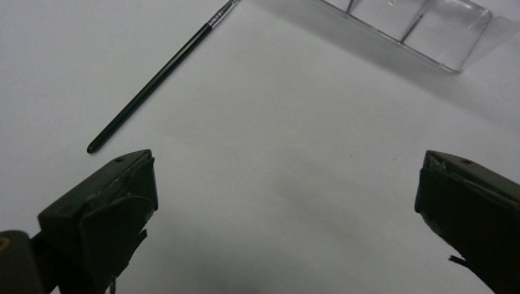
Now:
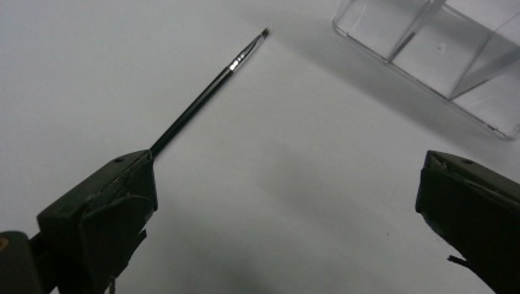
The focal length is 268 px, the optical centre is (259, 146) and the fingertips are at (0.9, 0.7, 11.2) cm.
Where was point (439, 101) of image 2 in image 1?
[392, 43]
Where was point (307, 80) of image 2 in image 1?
[276, 32]
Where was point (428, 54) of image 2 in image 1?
[382, 5]
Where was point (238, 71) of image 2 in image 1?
[216, 28]
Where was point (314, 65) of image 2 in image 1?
[282, 20]
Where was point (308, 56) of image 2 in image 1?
[278, 13]
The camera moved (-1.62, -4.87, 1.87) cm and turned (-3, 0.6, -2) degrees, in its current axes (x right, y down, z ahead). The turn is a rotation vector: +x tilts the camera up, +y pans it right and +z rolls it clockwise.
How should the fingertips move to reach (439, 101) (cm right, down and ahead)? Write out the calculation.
Match in image 1: (392, 43)
Lens distortion: small
With the camera's turn undone = (392, 43) rotated by (3, -0.6, 2) degrees = (395, 32)
Disparity in y = 32 − 101 = -69 px
Pixels from centre = 32 − 146 = -114 px
Depth = (focal length × move down − pixels from centre × move ahead) ÷ disparity = (268 × (-4.87) − (-114) × 1.87) ÷ (-69) = (-1305.16 − (-213.18)) ÷ (-69) = -1091.98 ÷ (-69) = 15.8 cm
Right of the camera = (x − centre x) × depth ÷ focal length = (439 − 259) × 15.8 ÷ 268 = 10.6 cm
Down from the camera = (y − centre y) × depth ÷ focal length = (101 − 146) × 15.8 ÷ 268 = -2.7 cm
From the fingertips = (right, down, depth) − fingertips = (10.6, -2.7, 15.8) − (0.9, 0.7, 11.2) = (9.7, -3.4, 4.6) cm
Would the fingertips close on that exact spot? no
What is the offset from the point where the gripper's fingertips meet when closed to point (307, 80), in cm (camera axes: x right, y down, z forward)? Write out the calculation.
Match in image 1: (276, 32)
Lens distortion: small
With the camera's turn undone = (276, 32) rotated by (3, -0.6, 2) degrees = (278, 16)
Disparity in y = 16 − 80 = -64 px
Pixels from centre = 16 − 146 = -130 px
Depth = (focal length × move down − pixels from centre × move ahead) ÷ disparity = (268 × (-4.87) − (-130) × 1.87) ÷ (-64) = (-1305.16 − (-243.1)) ÷ (-64) = -1062.06 ÷ (-64) = 16.6 cm
Right of the camera = (x − centre x) × depth ÷ focal length = (307 − 259) × 16.6 ÷ 268 = 3.0 cm
Down from the camera = (y − centre y) × depth ÷ focal length = (80 − 146) × 16.6 ÷ 268 = -4.1 cm
From the fingertips = (right, down, depth) − fingertips = (3.0, -4.1, 16.6) − (0.9, 0.7, 11.2) = (2.1, -4.8, 5.4) cm
Would the fingertips close on that exact spot? no
